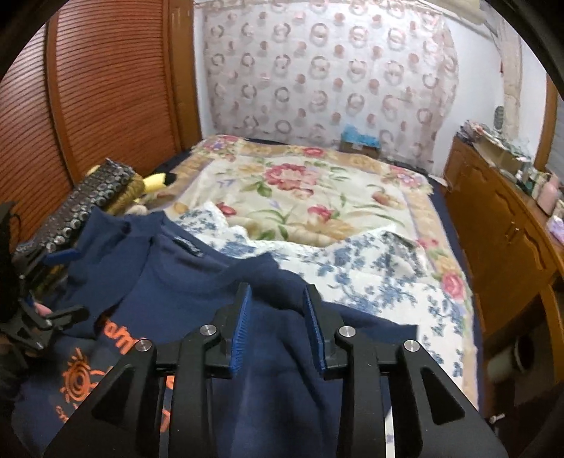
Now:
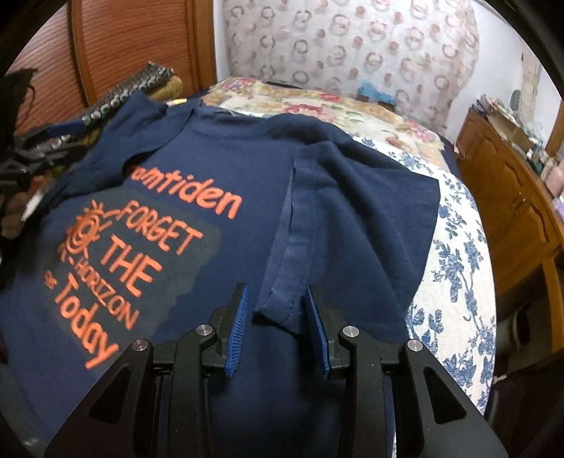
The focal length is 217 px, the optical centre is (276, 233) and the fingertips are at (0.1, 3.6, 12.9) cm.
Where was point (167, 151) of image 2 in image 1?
[132, 304]
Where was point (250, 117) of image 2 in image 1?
[211, 255]
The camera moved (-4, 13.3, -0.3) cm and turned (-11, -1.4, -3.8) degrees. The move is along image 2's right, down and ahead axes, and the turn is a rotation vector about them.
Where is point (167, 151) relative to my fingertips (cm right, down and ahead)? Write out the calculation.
Same point in image 1: (132, 304)
Lens distortion: too large to triangulate
Estimated depth ~ 23.1 cm
Right of the camera ~ -13.5 cm
Down from the camera ~ -10.1 cm
Offset = (right, down, depth) - fingertips = (-13.5, -10.1, 23.1) - (0.1, 3.6, 12.9) = (-13.6, -13.7, 10.2) cm
If I closed now, would that point be between the fingertips? no
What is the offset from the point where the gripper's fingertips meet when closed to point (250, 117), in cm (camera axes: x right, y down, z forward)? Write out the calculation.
Same point in image 1: (211, 255)
Lens distortion: too large to triangulate
Estimated depth ~ 25.8 cm
Right of the camera ~ -3.4 cm
Down from the camera ~ -15.5 cm
Offset = (right, down, depth) - fingertips = (-3.4, -15.5, 25.8) - (0.1, 3.6, 12.9) = (-3.5, -19.1, 12.9) cm
If I closed now, would that point be between the fingertips? no
